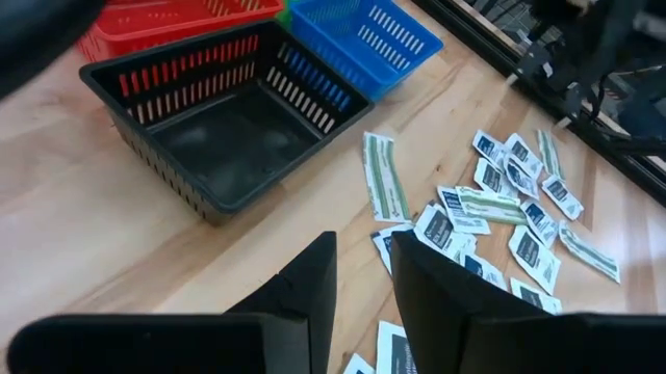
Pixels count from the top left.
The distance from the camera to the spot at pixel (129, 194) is 20.1 cm.
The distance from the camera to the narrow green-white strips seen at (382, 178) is 29.7 cm.
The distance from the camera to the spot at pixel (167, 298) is 17.9 cm.
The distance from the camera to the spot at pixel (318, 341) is 6.8 cm.
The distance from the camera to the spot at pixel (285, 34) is 26.9 cm.
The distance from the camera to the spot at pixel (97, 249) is 17.8 cm.
